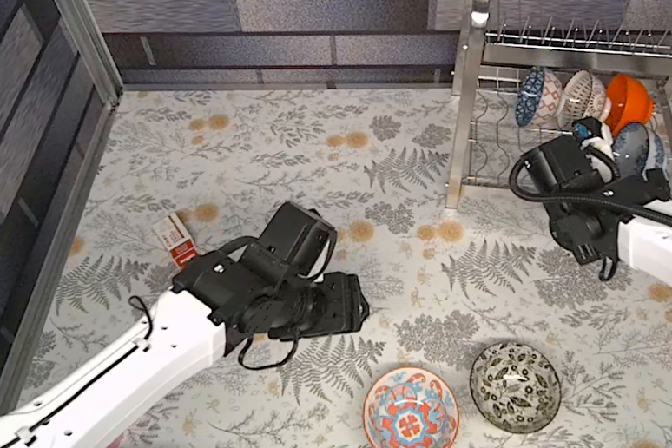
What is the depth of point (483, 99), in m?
1.205
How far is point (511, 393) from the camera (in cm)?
85.7
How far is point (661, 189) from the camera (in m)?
0.759
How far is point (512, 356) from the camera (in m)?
0.862
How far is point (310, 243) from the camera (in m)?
0.634
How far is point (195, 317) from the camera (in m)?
0.529
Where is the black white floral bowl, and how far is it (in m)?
(514, 386), 0.863 m
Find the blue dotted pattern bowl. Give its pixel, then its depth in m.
(533, 82), 1.159 m
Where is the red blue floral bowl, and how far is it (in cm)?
(410, 416), 83.9 cm
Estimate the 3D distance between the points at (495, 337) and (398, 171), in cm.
33.4
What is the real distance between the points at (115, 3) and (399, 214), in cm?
62.6
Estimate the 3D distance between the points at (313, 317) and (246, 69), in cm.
69.1
